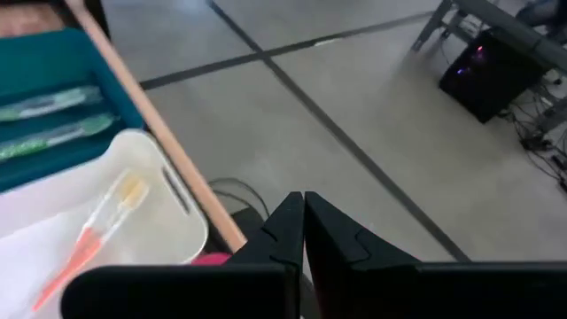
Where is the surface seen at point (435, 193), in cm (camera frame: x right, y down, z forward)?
(86.6, 19.8, 162.8)

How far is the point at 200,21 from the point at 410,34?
6.427 ft

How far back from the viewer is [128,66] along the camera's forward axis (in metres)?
1.60

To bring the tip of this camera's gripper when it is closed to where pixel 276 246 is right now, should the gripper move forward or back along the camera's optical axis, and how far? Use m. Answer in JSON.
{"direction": "back", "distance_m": 0.044}

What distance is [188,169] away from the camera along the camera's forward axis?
342mm

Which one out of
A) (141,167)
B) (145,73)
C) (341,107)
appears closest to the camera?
(141,167)

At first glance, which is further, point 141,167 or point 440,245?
point 440,245

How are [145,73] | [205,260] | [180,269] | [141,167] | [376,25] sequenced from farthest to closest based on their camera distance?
[376,25], [145,73], [141,167], [205,260], [180,269]

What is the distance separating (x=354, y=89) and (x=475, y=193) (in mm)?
998

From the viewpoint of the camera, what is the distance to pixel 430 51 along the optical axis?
8.669 feet

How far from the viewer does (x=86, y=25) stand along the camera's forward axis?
440 millimetres

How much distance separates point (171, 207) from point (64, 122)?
17.9 cm

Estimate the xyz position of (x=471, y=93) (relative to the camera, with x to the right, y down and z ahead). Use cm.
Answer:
(143.2, -49.3, 216.7)

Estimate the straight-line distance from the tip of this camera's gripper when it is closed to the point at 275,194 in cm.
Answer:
126.5

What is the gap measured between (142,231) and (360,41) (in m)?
2.53

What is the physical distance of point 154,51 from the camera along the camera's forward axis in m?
1.74

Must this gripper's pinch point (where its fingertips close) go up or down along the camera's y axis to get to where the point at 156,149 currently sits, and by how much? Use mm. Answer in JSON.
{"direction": "up", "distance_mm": 27}

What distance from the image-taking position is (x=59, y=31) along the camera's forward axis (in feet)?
1.11

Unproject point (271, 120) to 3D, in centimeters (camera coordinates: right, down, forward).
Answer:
(-6.2, -21.2, 163.4)

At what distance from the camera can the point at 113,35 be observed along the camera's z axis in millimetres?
1730

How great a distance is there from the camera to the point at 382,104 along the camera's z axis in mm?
2002

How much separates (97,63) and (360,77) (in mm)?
1993

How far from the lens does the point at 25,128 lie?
32.3 centimetres

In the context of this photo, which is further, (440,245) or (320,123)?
(320,123)

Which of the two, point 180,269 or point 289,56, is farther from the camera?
point 289,56

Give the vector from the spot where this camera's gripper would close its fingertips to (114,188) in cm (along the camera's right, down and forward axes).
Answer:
(-16.9, 0.9, 16.1)

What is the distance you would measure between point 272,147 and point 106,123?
1191 mm
